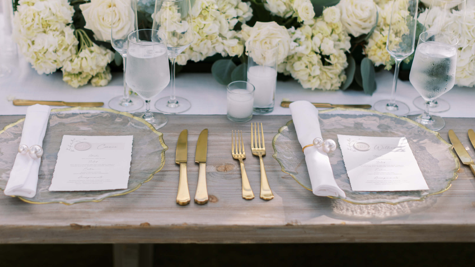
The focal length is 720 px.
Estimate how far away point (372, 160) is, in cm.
126.4
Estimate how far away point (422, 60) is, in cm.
132.8
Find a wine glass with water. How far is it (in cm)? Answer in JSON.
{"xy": [147, 70], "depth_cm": 128.2}
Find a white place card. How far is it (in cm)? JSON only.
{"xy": [381, 164], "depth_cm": 125.4}
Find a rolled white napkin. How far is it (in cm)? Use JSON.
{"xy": [314, 153], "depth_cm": 123.4}
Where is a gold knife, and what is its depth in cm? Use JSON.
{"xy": [327, 105], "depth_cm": 146.6}
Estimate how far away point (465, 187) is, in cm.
121.4
